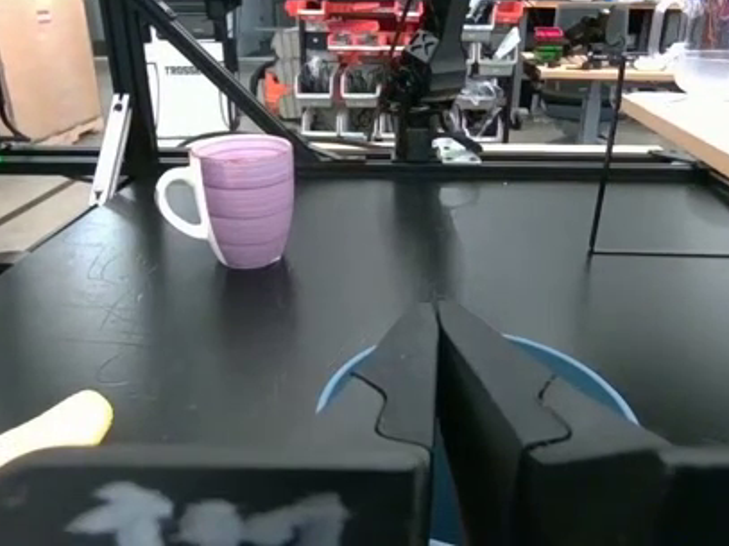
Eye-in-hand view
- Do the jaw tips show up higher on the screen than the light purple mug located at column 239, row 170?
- no
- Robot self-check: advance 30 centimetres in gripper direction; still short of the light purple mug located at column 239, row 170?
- yes
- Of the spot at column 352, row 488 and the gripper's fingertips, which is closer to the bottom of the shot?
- the spot at column 352, row 488
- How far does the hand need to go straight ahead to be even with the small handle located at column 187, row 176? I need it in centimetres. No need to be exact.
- 39 centimetres
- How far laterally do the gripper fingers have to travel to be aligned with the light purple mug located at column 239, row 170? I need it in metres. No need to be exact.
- left 0.12 metres
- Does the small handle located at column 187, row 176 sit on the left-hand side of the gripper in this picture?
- yes
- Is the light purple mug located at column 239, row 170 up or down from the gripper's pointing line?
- down
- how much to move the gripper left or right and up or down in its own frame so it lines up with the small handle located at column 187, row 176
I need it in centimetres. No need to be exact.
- left 18 centimetres and down 8 centimetres
